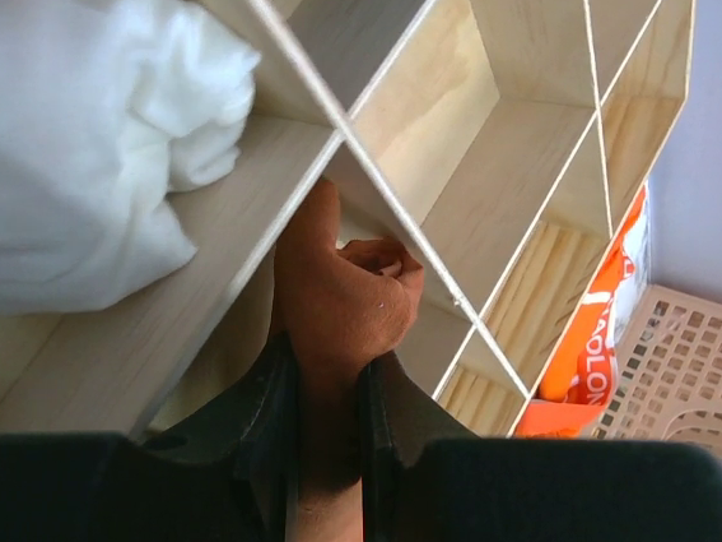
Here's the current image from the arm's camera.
- Which one is closer to the lens, the spot at (103, 397) or the spot at (513, 357), in this image?
[A] the spot at (513, 357)
[B] the spot at (103, 397)
- B
- camera to the spot at (271, 407) distance pls
[A] 16 millimeters
[B] 28 millimeters
[C] 89 millimeters
[D] 50 millimeters
- C
- Check: the spot at (236, 41) nearer than 200 millimeters to camera?
[A] Yes
[B] No
- A
- Which lies at a shorter distance from the camera: the spot at (417, 431) or the spot at (437, 389)?
[A] the spot at (437, 389)
[B] the spot at (417, 431)
- B
- I want to know how far the spot at (437, 389) is from the spot at (513, 357).
[A] 285 millimeters
[B] 184 millimeters
[C] 119 millimeters
[D] 77 millimeters
- C
